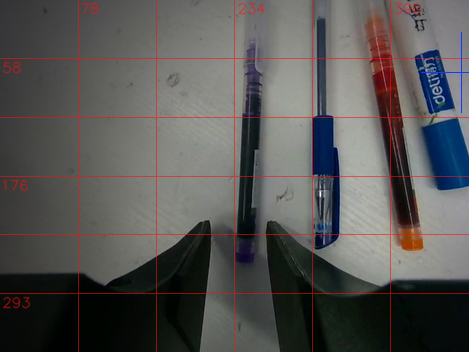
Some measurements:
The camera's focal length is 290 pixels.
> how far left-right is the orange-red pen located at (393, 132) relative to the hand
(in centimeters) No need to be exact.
7 to the right
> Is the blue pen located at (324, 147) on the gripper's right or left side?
right
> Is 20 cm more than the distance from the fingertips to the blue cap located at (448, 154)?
Yes
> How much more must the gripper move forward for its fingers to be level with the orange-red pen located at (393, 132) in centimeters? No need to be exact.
2
